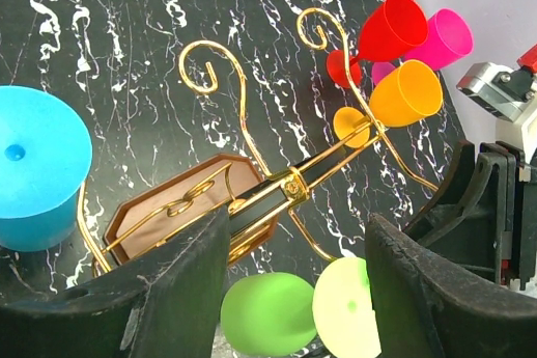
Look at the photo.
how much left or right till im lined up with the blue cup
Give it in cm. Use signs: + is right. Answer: -15.1
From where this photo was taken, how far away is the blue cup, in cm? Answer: 22.1
